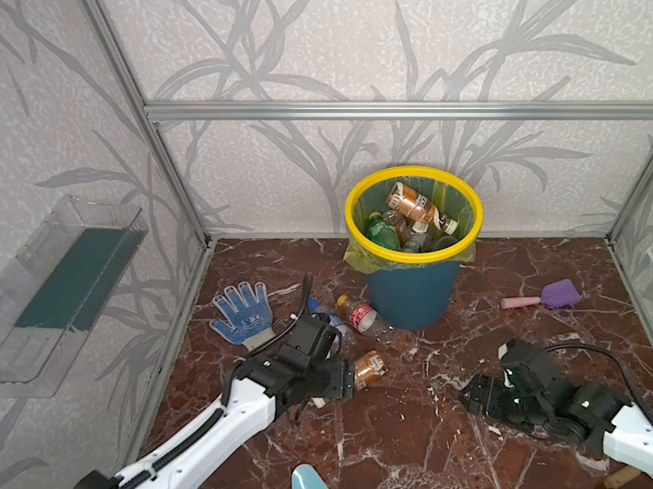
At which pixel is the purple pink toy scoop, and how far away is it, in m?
(558, 294), 1.103 m
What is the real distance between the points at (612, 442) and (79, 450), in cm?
89.2
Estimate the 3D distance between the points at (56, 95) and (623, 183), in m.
1.27
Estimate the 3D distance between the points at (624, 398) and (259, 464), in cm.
66.1
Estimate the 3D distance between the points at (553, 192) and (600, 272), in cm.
25.2
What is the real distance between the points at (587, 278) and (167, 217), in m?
1.11
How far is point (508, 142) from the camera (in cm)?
106.8
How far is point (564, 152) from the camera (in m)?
1.09
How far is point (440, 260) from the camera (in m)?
0.80
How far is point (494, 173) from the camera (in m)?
1.14
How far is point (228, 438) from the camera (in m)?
0.50
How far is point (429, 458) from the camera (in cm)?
84.9
